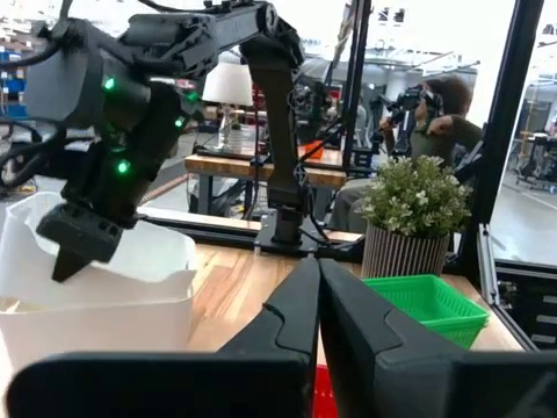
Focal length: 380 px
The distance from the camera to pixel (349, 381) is 73 millimetres.
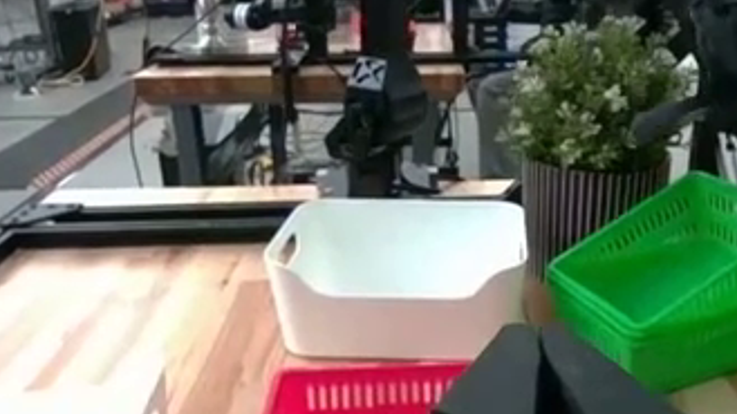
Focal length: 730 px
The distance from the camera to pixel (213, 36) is 1985 millimetres.
